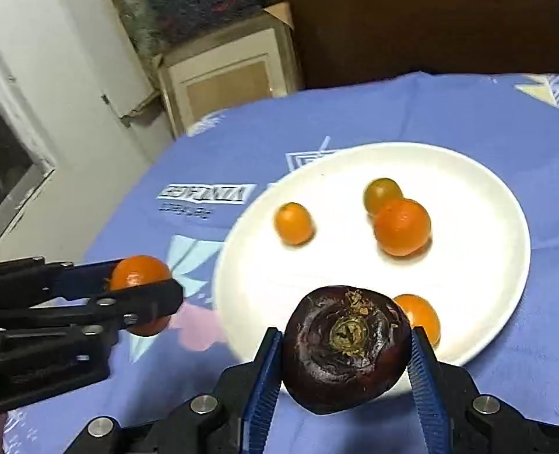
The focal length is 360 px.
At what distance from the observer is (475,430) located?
0.058m

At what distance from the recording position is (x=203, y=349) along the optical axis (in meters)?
0.301

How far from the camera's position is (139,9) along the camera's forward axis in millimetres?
1264

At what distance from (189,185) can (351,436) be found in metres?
0.415

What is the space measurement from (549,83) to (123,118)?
143.4 cm

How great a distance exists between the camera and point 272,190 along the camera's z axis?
0.362 metres

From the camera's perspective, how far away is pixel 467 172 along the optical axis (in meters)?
0.280

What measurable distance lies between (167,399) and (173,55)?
4.415 feet

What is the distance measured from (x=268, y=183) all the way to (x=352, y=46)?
78.2 centimetres

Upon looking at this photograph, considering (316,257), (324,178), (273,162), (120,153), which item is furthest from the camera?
(120,153)

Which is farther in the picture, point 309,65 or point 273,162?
point 309,65

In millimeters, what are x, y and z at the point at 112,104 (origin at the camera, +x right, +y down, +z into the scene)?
(-693, -494, 1290)

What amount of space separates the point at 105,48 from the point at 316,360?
1515 millimetres

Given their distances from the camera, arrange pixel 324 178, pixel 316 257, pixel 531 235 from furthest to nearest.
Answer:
1. pixel 324 178
2. pixel 316 257
3. pixel 531 235

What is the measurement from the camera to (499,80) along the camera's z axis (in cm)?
40.2

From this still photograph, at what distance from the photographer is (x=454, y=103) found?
403 millimetres

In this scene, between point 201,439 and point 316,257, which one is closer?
point 201,439

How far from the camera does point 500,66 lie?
80.5 centimetres

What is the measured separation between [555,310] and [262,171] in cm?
37.1

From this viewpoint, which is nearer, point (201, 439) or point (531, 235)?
point (201, 439)

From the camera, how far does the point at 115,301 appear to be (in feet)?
0.466

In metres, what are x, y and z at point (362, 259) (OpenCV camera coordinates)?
(0.068, 0.027, 0.292)

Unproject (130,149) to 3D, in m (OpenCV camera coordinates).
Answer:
(-0.635, -0.324, 1.396)
